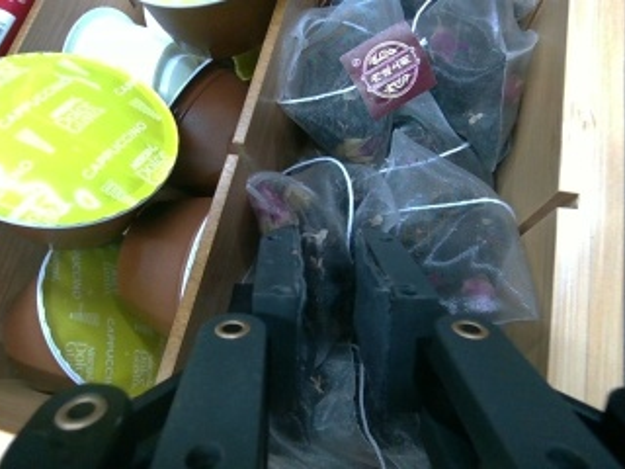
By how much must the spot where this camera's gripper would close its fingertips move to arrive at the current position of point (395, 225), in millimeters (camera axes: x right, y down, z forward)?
(15, -8, -22)

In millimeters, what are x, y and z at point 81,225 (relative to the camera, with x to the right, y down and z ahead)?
(-49, -2, 88)

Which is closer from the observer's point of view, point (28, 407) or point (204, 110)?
point (28, 407)

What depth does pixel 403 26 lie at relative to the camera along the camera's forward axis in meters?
0.119

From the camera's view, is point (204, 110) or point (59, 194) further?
point (204, 110)

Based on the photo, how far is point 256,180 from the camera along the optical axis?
88 millimetres

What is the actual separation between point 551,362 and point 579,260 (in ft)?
0.066

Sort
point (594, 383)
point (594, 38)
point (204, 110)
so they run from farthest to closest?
point (204, 110) → point (594, 38) → point (594, 383)

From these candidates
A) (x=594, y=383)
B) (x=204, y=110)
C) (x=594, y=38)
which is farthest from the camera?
(x=204, y=110)

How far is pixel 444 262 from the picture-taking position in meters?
0.086

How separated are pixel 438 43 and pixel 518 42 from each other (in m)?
0.021

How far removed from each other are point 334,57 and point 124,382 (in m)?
0.105

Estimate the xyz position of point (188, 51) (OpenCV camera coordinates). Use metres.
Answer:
(-0.038, -0.057, 0.129)

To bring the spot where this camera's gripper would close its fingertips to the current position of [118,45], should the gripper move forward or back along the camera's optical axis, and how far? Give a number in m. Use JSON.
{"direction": "forward", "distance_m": 0.022}

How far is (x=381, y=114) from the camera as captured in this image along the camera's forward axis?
0.119 metres

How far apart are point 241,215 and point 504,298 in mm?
57

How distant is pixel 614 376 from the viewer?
0.076m

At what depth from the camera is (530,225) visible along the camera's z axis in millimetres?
100

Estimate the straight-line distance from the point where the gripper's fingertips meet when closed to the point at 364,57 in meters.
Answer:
0.056

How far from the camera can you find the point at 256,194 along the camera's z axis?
3.46 inches

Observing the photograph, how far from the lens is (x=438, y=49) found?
0.117 meters

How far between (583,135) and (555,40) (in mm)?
30

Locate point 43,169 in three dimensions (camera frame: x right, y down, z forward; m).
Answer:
(-0.059, -0.014, 0.089)

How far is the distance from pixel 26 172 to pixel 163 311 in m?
0.045

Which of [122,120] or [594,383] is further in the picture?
[122,120]

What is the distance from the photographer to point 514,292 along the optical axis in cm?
8.9

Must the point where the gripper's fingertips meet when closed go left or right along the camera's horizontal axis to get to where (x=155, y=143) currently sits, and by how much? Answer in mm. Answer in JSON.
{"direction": "left", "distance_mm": 42}
